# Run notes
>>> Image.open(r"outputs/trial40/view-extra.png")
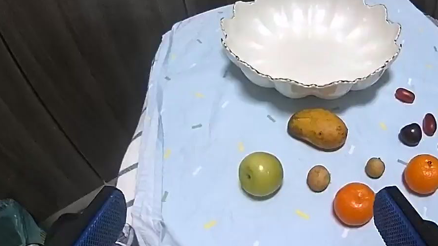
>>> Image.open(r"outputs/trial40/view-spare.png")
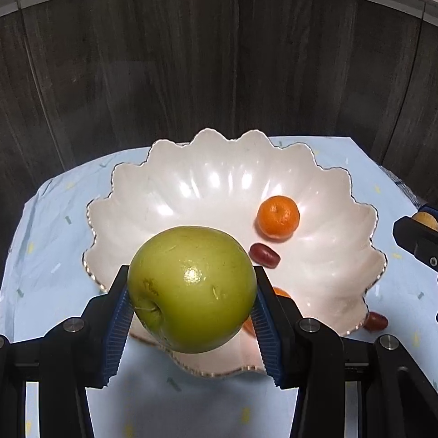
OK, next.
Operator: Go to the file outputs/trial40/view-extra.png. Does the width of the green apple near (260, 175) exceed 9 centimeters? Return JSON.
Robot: {"result": false}
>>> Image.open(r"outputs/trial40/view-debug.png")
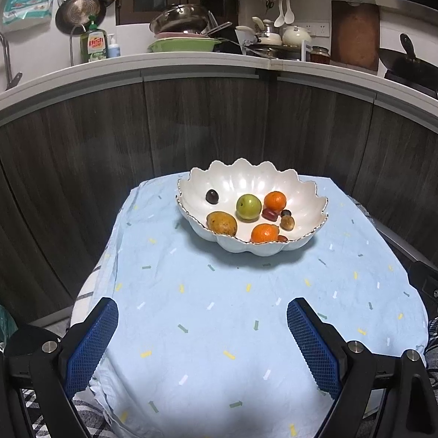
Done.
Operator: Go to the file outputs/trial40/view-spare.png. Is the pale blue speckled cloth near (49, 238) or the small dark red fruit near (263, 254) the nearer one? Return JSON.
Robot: {"result": "small dark red fruit"}
